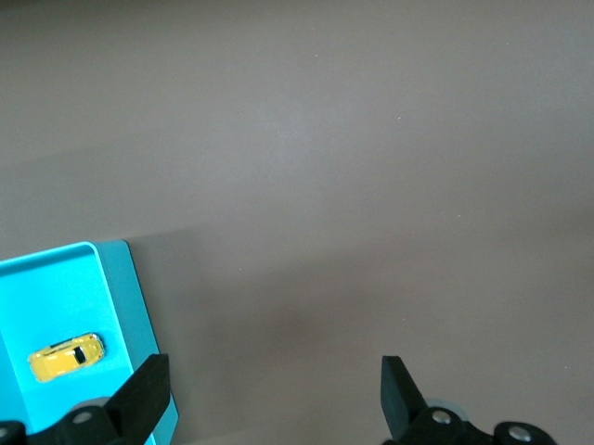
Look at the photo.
Q: The yellow beetle car near x=65, y=358 width?
A: 47 mm
Q: How big is the yellow beetle car near x=65, y=358 along its longest side?
A: 104 mm
Q: Need depth of the yellow beetle car near x=65, y=358 from the camera.
A: 518 mm
Q: How much distance lies between the yellow beetle car near x=65, y=358 and the cyan tray near x=55, y=288, point to point?
A: 105 mm
